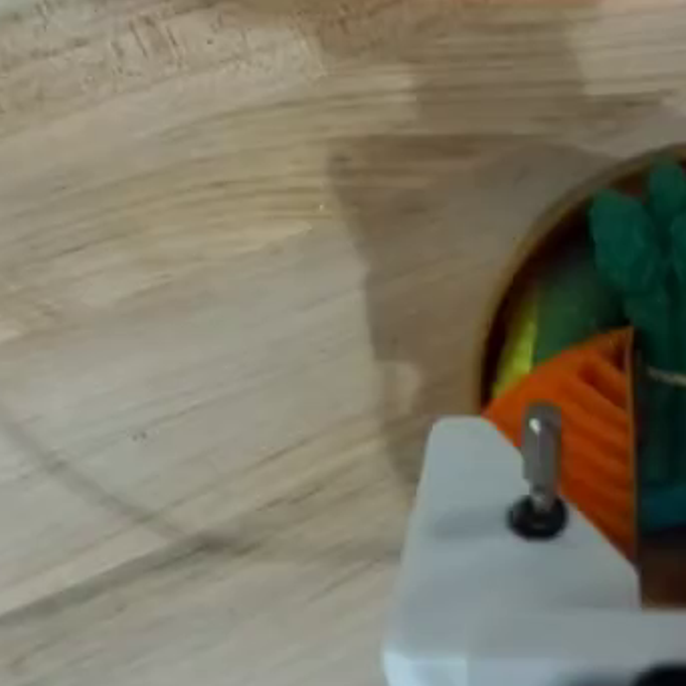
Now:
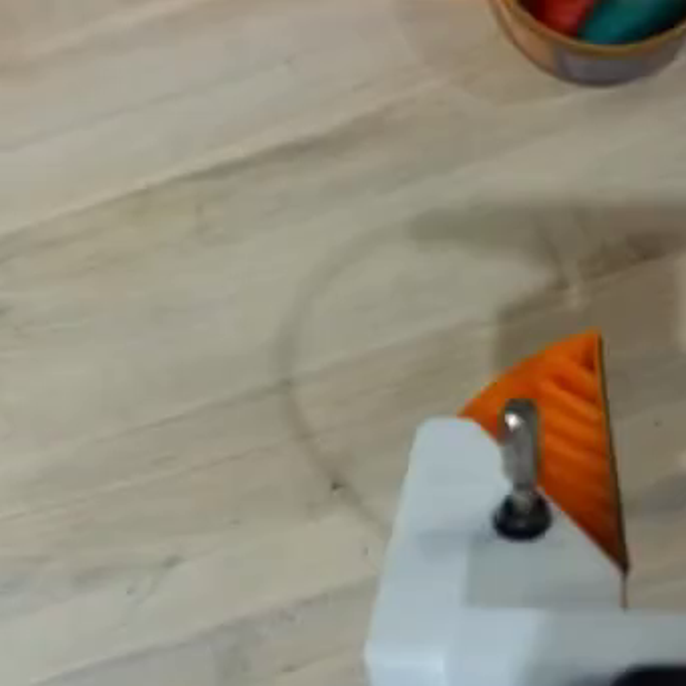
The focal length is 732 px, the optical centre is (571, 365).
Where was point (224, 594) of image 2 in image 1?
out of view
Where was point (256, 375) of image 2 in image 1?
out of view
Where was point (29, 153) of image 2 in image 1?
out of view
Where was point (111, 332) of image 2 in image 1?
out of view
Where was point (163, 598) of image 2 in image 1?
out of view
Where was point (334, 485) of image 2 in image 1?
out of view
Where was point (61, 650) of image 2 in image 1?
out of view
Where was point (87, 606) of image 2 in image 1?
out of view
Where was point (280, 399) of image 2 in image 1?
out of view
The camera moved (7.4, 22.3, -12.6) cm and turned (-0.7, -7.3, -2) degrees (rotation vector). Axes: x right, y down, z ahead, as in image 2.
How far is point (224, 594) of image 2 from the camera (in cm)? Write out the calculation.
Same point in image 1: out of view, so can't triangulate
Depth ≈ 48.4 cm
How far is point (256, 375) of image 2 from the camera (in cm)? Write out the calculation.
Same point in image 1: out of view, so can't triangulate
Depth ≈ 45.5 cm
